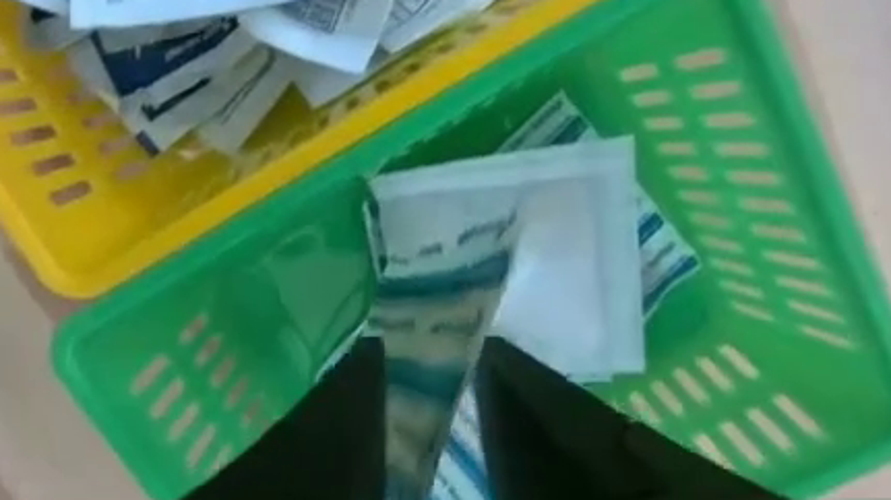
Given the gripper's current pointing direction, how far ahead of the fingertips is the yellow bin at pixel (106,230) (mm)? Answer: Approximately 41 mm.
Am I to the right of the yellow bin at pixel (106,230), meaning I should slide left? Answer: Yes.
